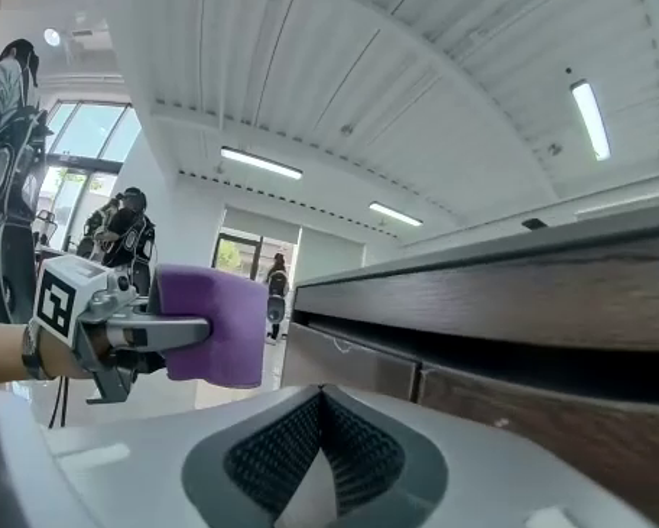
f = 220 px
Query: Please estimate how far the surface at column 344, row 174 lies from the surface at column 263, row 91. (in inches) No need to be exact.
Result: approximately 63 in
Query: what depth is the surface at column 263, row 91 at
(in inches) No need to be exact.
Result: approximately 82 in
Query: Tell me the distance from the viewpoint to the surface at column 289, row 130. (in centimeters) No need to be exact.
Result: approximately 270 cm
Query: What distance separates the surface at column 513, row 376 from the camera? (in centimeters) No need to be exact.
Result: approximately 10 cm
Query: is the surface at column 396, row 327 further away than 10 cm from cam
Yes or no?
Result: yes
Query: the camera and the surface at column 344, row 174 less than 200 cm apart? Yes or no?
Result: no
